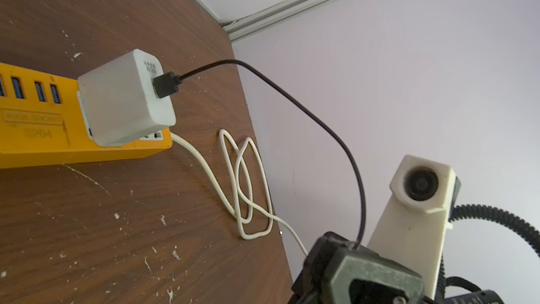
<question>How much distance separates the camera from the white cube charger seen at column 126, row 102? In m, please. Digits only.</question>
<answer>0.192</answer>
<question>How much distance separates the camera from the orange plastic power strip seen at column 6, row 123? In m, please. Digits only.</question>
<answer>0.149</answer>
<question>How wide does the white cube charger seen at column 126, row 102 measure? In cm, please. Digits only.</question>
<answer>5.4</answer>
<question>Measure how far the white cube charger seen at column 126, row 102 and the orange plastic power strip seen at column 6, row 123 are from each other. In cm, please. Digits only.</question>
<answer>6.1</answer>
